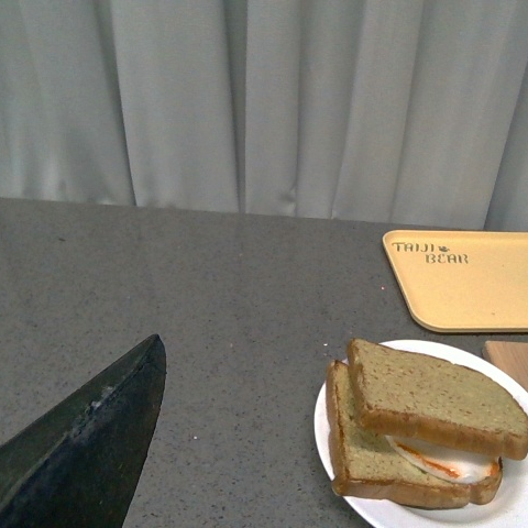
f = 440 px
Given the wrist camera frame, should the end effector be moved up or down to point directly at the plate at (521, 492)?
Answer: down
What is the remaining forward travel for the fingers to reach the plate at (521, 492)? Measure in inches. Leave out the unit.
Answer: 5
Side offset from my fingertips to the plate at (521, 492)? Measure in inches.
Answer: 6 to the right
